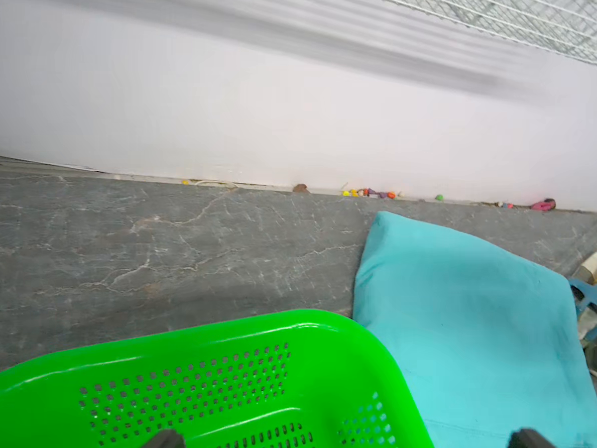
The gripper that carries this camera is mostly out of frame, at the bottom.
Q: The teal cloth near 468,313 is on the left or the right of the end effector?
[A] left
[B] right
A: B
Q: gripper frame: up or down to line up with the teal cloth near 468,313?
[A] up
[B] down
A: B
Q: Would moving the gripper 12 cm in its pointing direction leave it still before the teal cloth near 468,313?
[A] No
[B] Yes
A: B
